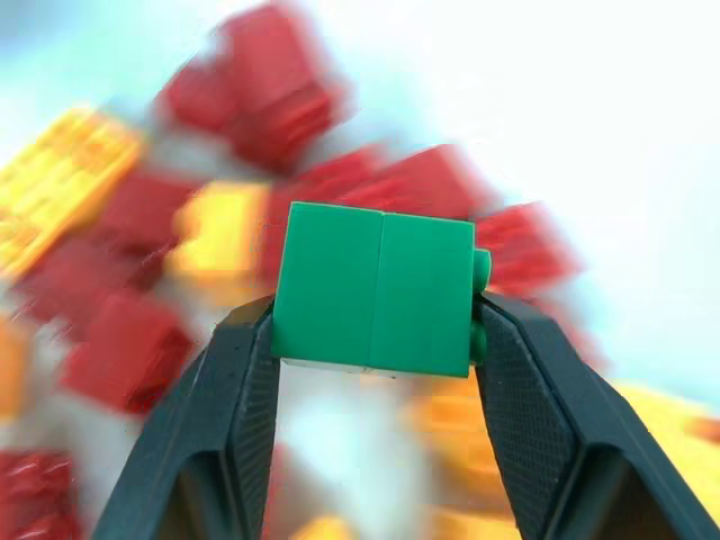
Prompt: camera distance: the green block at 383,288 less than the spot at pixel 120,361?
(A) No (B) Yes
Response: B

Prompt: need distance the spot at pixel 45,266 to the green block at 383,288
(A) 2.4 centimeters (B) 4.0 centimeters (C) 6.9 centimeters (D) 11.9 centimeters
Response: D

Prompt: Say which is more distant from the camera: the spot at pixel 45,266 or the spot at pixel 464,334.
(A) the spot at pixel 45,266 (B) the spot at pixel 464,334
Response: A

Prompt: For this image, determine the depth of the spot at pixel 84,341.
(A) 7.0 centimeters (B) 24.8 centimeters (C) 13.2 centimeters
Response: C

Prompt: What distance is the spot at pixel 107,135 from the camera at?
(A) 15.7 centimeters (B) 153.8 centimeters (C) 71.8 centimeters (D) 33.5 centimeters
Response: A

